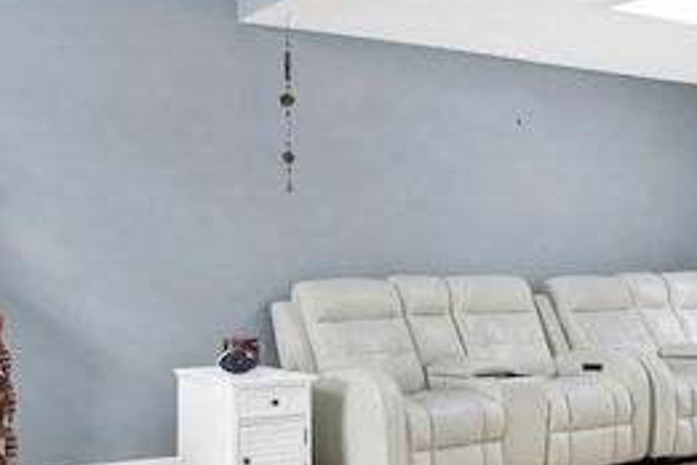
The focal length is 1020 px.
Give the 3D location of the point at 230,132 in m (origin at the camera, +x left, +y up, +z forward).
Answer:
(0.60, 0.51, 5.17)

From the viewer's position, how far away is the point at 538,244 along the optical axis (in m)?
6.49

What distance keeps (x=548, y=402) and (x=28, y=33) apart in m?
2.98

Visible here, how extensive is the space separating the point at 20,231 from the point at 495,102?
3.08 m

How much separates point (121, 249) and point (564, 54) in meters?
3.00

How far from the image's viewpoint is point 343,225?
558 centimetres

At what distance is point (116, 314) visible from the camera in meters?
4.71

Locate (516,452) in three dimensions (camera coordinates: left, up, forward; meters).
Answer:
(-0.78, -1.03, 4.82)

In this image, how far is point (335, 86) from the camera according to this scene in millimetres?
5575

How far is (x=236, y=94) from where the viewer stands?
5.20 m

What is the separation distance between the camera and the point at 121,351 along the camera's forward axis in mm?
4716

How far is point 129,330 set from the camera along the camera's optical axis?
475cm

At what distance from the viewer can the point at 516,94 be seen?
21.1ft

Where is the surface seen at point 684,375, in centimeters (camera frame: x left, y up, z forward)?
(-179, -77, 563)

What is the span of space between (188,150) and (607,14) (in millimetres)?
2187

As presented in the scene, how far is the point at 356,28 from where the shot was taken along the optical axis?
5.43 m

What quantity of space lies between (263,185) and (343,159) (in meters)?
0.54

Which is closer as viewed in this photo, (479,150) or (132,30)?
(132,30)

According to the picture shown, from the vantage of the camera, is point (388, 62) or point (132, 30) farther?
point (388, 62)

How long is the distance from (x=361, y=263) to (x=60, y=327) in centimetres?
179
